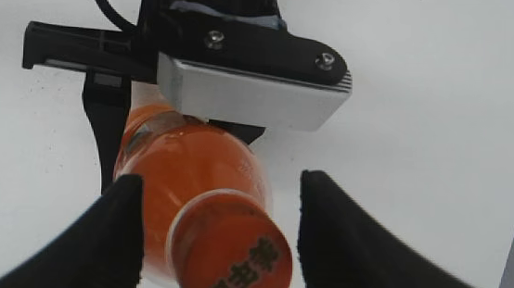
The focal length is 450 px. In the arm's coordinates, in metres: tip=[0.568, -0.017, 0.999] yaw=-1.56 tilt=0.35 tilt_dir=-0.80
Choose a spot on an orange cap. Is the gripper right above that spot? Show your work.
Orange cap: pixel (232, 269)
Spot straight below the gripper: (225, 207)
Error right in the picture ≈ -0.001 m
Error up in the picture ≈ -0.011 m
Picture right, in the arm's axes = (cos(yaw), sin(yaw)) = (cos(-1.56), sin(-1.56)) = (0.011, -1.000)
Picture up, in the arm's axes = (-sin(yaw), cos(yaw)) = (1.000, 0.011)
Move = error right × picture right + error up × picture up = -0.001 × (0.011, -1.000) + (-0.011) × (1.000, 0.011) = (-0.011, 0.001) m
Goal = tip + move = (0.568, -0.017) + (-0.011, 0.001) = (0.557, -0.016) m
Length of the move = √((-0.011)² + 0.001²) = 0.011 m
Lined up (within 0.02 m)? 0.011 < 0.02, so yes
